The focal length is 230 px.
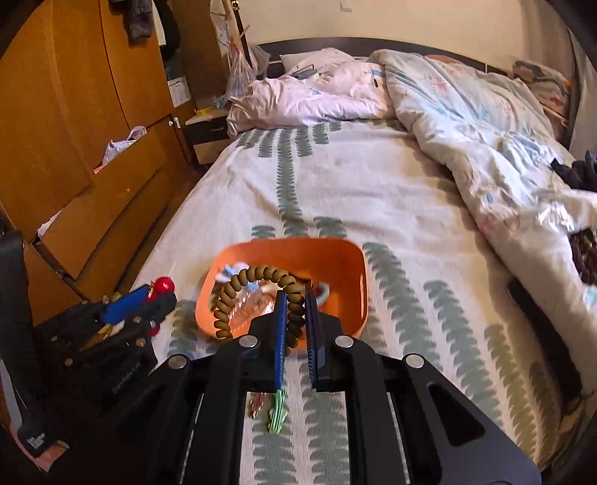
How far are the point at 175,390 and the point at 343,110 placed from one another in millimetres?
948

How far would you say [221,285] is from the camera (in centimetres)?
31.7

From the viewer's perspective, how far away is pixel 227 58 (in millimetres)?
1248

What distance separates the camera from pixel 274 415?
0.681ft

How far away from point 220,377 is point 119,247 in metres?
1.106

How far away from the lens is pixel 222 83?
137.6 cm

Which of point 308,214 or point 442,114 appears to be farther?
point 442,114

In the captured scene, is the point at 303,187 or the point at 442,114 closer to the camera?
the point at 303,187

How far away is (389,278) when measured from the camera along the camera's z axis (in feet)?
1.000

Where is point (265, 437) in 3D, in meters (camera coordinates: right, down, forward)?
(-0.033, 0.227, 0.192)

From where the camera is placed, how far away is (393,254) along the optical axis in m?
0.340

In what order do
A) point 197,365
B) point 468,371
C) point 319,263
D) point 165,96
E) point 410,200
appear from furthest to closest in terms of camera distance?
point 165,96, point 410,200, point 319,263, point 468,371, point 197,365

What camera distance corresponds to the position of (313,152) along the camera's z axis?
65.9cm

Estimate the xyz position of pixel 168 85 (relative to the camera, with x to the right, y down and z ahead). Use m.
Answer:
(-0.852, -1.036, 1.126)

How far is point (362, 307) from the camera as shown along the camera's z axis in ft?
0.759

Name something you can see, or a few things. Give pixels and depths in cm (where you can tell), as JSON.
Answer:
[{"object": "orange basket", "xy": [358, 283]}, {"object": "green clip", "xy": [277, 410], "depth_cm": 21.1}, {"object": "brown coil hair tie", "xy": [258, 276]}]

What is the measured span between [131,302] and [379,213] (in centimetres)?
41.0
